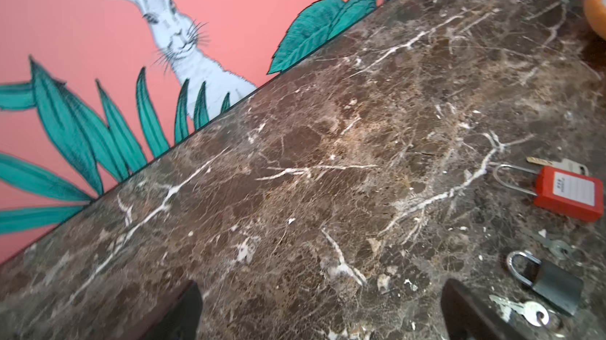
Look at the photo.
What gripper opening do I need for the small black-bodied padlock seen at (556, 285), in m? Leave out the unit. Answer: 0.029
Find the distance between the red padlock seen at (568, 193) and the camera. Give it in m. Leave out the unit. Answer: 0.237
